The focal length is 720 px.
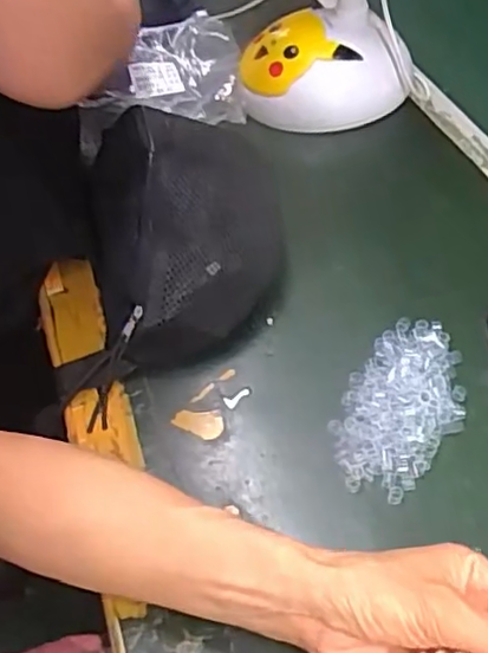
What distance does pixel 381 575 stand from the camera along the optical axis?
13.64 inches

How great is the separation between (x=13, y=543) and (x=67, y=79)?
26.9cm

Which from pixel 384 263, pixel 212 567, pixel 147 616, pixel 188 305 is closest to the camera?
pixel 212 567

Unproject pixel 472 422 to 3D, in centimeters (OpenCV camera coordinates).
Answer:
(15.0, 6.3, 47.8)

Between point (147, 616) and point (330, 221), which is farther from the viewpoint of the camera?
point (330, 221)

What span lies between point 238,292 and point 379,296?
116 millimetres

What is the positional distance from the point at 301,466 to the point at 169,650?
0.135 m

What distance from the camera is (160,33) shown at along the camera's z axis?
740 mm

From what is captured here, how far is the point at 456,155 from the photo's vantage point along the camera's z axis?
25.92 inches

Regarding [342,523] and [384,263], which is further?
[384,263]

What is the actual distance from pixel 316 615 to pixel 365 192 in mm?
393

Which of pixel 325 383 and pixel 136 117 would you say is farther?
pixel 136 117

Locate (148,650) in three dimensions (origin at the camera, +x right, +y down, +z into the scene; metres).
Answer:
(-0.053, 0.178, 0.401)

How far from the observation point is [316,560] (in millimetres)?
359

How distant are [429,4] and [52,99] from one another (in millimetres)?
854

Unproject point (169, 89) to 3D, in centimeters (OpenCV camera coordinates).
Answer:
(-7.5, -23.8, 71.5)

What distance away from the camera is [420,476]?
17.97 inches

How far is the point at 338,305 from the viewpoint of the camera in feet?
1.844

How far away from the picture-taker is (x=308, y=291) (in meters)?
0.567

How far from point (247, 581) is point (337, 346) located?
21.4cm

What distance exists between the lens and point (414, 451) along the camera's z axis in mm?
460

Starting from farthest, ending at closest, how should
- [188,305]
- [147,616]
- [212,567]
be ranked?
[188,305], [147,616], [212,567]

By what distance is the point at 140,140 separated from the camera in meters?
0.599
